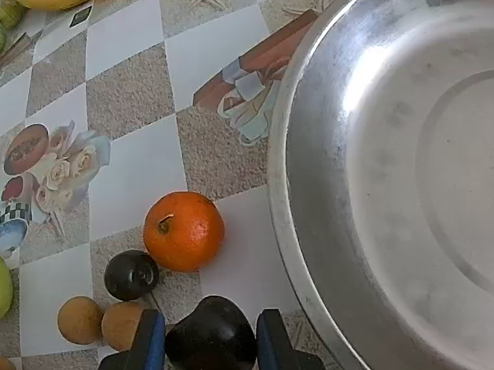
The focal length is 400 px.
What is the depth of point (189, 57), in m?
0.234
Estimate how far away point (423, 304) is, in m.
0.141
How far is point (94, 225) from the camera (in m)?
0.230
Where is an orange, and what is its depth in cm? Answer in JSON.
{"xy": [184, 228], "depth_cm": 16.9}
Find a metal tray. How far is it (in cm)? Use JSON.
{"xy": [423, 234], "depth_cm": 15.0}
